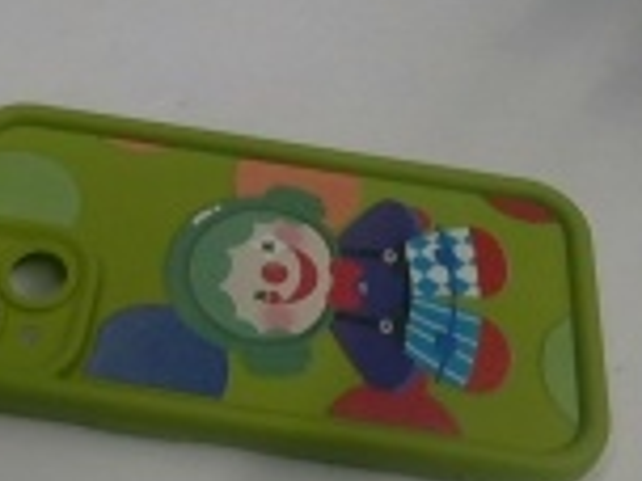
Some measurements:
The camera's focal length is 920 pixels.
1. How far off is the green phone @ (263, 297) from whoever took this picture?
7.9 inches
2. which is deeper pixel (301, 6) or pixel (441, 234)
pixel (301, 6)
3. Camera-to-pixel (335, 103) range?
9.9 inches
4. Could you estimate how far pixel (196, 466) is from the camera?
7.5 inches
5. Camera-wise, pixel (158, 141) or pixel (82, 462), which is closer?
pixel (82, 462)
